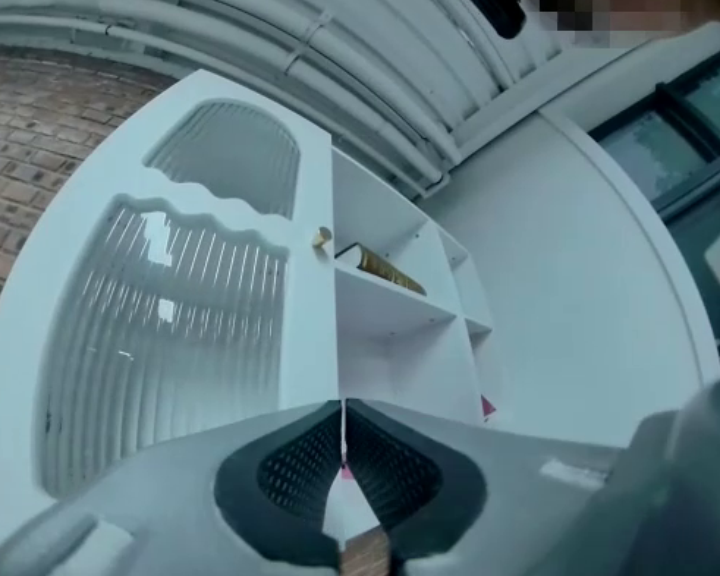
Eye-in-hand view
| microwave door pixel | Microwave door not found |
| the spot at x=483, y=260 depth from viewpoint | 1141 millimeters |
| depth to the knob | 258 millimeters |
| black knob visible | No |
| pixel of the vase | No vase visible |
